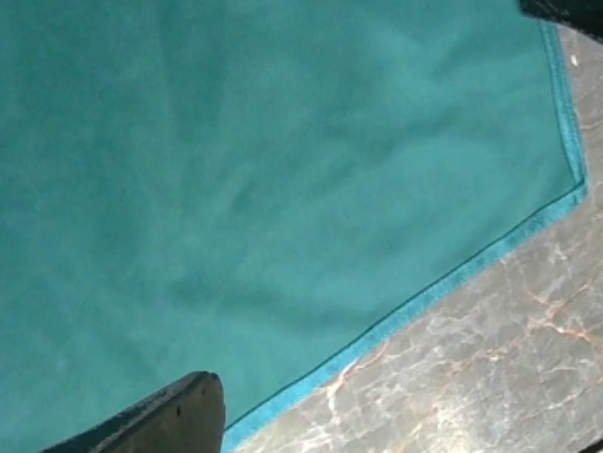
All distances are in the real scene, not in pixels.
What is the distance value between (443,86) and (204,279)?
0.409ft

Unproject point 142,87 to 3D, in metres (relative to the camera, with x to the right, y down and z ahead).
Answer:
(-0.049, -0.044, 0.250)

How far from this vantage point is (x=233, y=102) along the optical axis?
0.26m

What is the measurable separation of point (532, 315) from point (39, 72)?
0.802 feet

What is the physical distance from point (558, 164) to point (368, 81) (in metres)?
0.12

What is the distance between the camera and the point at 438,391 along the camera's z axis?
1.103ft

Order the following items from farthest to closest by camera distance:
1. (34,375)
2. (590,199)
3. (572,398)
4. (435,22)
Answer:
(572,398)
(590,199)
(435,22)
(34,375)

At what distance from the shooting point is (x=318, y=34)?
272 mm

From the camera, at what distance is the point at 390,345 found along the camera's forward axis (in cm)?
31.8

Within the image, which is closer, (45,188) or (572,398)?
(45,188)

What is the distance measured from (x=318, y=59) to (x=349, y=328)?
0.11 metres

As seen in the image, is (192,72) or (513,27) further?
(513,27)

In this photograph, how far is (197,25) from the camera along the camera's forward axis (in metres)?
0.25

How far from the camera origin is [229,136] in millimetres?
266

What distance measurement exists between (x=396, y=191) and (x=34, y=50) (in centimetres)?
13.9

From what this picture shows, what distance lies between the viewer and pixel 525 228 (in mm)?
337

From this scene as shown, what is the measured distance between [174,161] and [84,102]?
33 millimetres

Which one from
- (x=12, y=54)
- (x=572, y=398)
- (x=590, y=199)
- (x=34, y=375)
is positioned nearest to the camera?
(x=12, y=54)

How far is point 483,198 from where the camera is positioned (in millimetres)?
323

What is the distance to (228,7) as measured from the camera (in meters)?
0.26

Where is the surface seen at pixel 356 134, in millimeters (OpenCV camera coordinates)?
(23, -36, 288)

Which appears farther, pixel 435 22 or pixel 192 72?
pixel 435 22

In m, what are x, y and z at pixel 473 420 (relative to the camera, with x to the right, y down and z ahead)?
(0.087, 0.098, 0.352)
